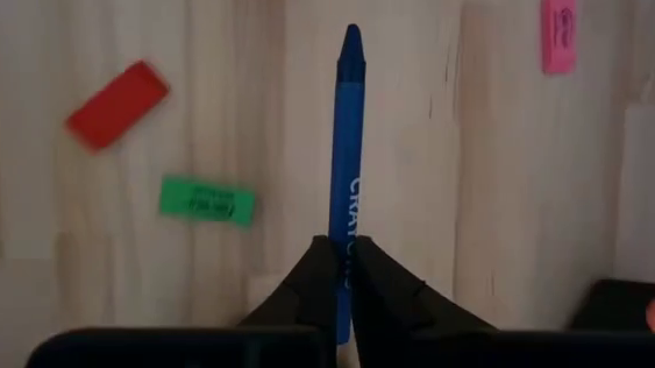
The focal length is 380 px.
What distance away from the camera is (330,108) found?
8.66 inches

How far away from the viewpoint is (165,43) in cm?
19.2

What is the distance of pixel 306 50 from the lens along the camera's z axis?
0.700ft

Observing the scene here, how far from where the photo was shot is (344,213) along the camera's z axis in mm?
97

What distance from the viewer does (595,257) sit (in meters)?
0.290

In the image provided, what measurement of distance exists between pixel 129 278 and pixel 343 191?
6.08 inches

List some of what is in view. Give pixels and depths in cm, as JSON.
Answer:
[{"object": "green eraser", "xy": [206, 198], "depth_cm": 19.8}, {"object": "blue crayon", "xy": [347, 131], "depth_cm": 9.3}, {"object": "red eraser", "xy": [116, 103], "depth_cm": 18.2}, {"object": "pink eraser", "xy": [559, 32], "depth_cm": 25.7}]

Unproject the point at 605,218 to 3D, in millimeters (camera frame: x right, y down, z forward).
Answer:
(210, 26, 290)

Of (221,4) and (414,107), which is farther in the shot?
(414,107)

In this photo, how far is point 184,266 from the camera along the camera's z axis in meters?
0.202

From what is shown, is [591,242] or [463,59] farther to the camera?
[591,242]

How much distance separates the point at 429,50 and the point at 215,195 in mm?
155

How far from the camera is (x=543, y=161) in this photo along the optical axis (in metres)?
0.269

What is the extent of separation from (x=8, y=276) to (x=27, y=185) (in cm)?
4.6

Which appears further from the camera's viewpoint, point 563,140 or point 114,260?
point 563,140

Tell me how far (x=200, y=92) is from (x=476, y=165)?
17.8 centimetres

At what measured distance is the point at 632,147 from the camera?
292mm

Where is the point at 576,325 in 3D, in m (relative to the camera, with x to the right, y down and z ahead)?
(0.180, 0.103, 0.275)
